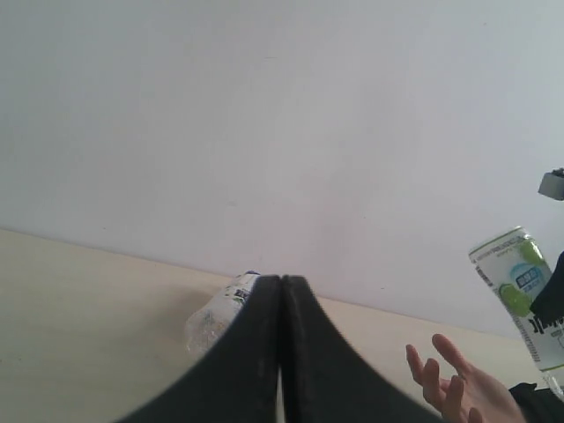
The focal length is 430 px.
As the crow flies, the surface at (x=137, y=68) to the surface at (x=61, y=32) is 0.102 m.
The surface at (x=61, y=32) sits 0.575 m from the camera.
Checking the surface at (x=417, y=292) against the surface at (x=431, y=366), the one with less depth is the surface at (x=431, y=366).
Measured point to point, the surface at (x=431, y=366) and the surface at (x=69, y=233) are 0.529 m apart.
